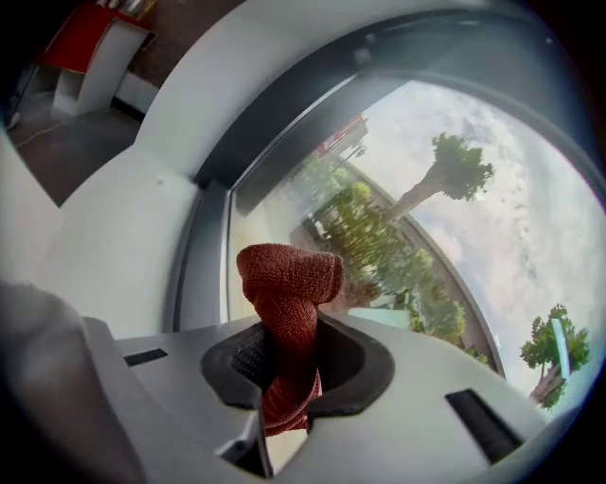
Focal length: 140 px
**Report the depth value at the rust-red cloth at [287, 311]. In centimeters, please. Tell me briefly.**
Looks like 7.5 cm.

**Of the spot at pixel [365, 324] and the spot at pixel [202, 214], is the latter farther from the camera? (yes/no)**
yes

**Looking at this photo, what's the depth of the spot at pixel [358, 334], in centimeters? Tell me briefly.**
Looks like 6.3 cm.

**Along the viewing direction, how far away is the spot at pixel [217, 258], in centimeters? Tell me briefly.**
Somewhere near 28.1 cm.

